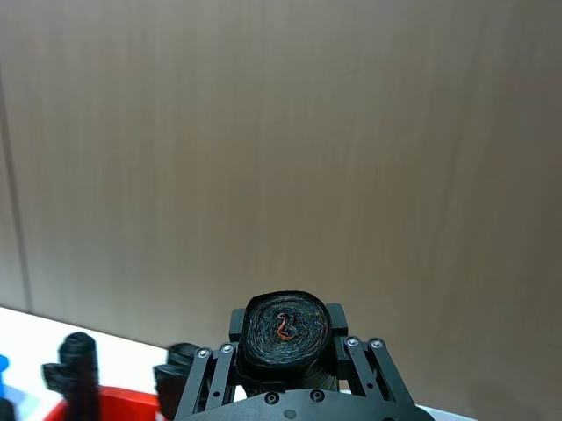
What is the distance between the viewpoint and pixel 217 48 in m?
0.45

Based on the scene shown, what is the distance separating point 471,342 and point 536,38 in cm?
38.3

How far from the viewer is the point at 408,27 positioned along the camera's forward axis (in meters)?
0.39

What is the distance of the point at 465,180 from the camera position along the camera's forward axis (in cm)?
42.0

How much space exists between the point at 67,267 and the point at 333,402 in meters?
0.64

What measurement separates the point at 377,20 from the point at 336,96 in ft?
0.30

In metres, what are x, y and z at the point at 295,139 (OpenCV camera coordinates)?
(0.021, -0.095, 0.457)

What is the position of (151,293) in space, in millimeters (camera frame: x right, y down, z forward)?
(-217, 140, 584)

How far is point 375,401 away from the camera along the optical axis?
10.7cm

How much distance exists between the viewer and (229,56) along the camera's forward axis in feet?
1.47

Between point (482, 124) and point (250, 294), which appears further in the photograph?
point (250, 294)

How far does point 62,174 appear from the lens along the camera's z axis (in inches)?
22.07

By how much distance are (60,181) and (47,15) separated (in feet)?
0.80

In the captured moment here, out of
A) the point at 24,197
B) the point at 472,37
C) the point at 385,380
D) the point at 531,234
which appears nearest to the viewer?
the point at 385,380

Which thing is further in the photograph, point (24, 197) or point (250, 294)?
point (24, 197)

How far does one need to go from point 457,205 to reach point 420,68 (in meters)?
0.17

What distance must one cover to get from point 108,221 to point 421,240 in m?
0.48

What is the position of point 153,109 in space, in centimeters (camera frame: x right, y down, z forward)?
(-18.1, -14.6, 49.3)

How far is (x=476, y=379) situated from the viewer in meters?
0.49

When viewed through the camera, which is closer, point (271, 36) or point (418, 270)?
point (271, 36)

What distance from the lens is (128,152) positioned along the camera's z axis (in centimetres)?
52.1

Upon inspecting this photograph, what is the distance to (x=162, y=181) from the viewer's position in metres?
0.52

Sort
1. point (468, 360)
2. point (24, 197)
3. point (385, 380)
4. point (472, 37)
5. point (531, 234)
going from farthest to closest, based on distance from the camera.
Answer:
point (24, 197)
point (468, 360)
point (531, 234)
point (472, 37)
point (385, 380)
